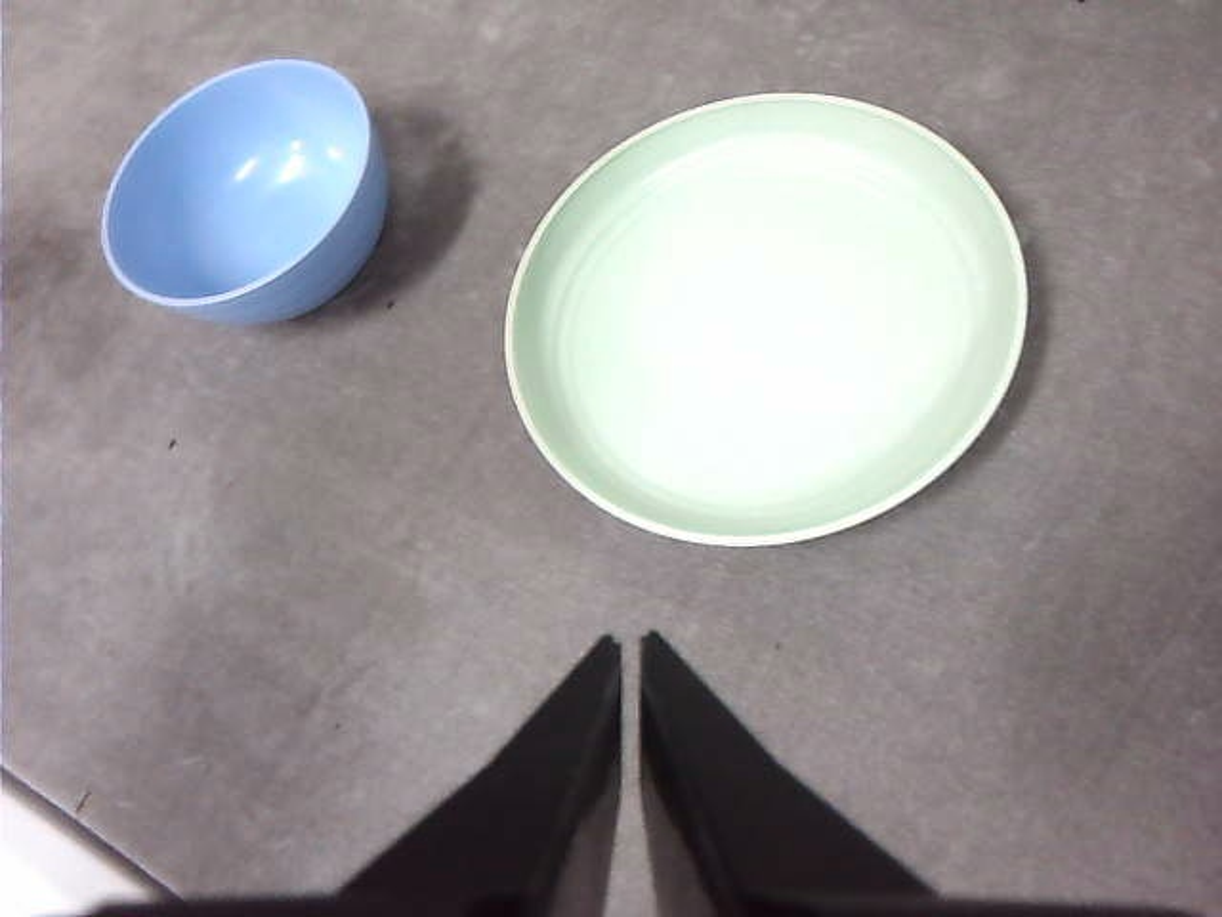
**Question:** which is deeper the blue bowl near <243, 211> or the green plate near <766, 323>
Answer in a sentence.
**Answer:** Of the blue bowl near <243, 211> and the green plate near <766, 323>, the camera is farther from the blue bowl.

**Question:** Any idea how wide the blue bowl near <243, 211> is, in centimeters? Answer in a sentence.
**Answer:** The true width of the blue bowl near <243, 211> is 13.1 cm.

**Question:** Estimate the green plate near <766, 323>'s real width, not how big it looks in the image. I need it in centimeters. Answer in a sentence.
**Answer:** The real width of the green plate near <766, 323> is roughly 19.9 cm.

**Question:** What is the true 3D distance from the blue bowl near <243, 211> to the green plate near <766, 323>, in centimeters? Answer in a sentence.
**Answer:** Between the blue bowl near <243, 211> and the green plate near <766, 323>, the distance is 27.2 cm.

